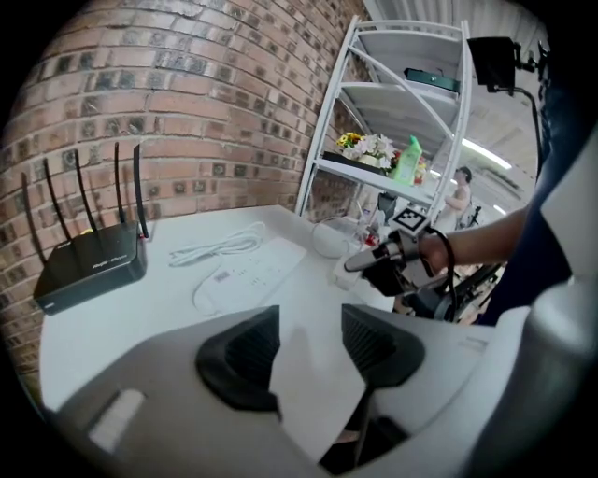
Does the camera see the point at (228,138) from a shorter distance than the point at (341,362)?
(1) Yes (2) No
2
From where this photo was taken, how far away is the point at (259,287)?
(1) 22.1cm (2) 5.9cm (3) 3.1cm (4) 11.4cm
1
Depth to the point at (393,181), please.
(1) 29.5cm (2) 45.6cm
2
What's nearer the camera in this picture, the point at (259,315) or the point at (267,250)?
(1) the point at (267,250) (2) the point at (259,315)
2
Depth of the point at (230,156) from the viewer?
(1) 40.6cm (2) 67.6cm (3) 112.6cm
1
